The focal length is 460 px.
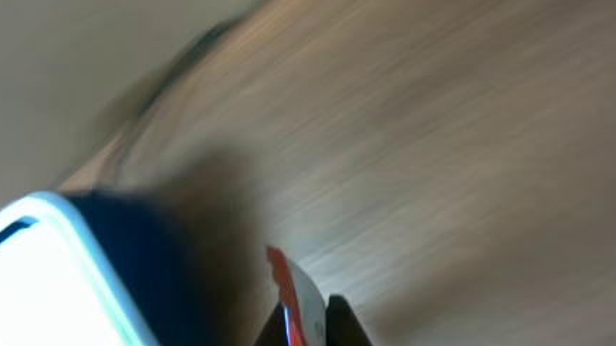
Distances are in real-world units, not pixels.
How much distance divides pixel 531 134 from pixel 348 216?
0.303 feet

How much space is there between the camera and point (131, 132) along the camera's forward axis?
30.6 cm

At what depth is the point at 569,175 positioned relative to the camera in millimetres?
187

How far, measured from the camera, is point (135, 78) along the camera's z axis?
0.899 ft

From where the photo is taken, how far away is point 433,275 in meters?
0.211

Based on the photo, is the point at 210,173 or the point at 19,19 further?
the point at 210,173

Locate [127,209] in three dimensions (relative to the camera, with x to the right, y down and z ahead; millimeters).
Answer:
(-94, 19, 242)

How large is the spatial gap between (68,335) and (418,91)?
19.7 cm

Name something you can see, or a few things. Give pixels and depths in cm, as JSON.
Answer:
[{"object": "packet", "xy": [300, 314], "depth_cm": 8.3}]

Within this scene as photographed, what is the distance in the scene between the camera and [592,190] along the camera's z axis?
183 mm

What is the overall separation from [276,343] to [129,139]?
265 mm

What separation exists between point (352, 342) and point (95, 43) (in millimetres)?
220

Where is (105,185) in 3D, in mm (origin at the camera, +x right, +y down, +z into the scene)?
(-137, 8, 315)

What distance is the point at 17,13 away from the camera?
19.9cm

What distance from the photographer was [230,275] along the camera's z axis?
262 mm

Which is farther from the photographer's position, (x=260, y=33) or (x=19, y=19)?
(x=260, y=33)

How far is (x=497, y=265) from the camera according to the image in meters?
0.198

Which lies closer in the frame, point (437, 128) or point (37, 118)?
point (437, 128)
